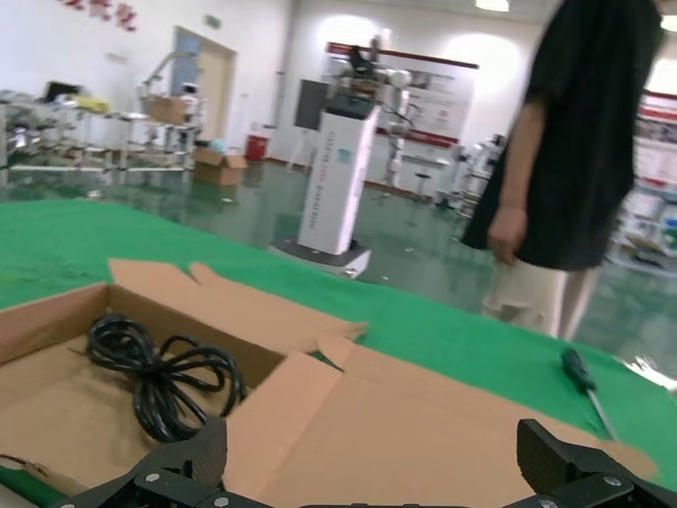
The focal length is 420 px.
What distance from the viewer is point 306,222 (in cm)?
261.7

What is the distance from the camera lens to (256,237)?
3.573 m

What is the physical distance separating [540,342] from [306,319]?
0.390 m

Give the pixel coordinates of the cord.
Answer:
[160,372]

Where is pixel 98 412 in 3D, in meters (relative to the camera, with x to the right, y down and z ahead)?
(-0.207, 0.133, 0.352)

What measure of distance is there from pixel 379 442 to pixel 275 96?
7679 millimetres

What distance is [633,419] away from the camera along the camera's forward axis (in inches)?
19.95

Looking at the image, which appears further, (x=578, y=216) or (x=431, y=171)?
(x=431, y=171)

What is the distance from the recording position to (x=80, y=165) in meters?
4.156

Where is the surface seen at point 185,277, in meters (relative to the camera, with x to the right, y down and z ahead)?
(-0.230, 0.032, 0.613)

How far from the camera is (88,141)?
180.72 inches

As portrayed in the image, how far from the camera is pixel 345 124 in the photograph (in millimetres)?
2415

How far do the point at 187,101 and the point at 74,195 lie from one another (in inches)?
79.21

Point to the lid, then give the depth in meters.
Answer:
(423, 434), 0.330 meters

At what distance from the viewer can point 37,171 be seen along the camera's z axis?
13.520 ft

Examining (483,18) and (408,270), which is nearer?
(408,270)

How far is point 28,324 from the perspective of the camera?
0.391 m

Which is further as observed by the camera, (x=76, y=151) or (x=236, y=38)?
(x=236, y=38)

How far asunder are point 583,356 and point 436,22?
22.099ft
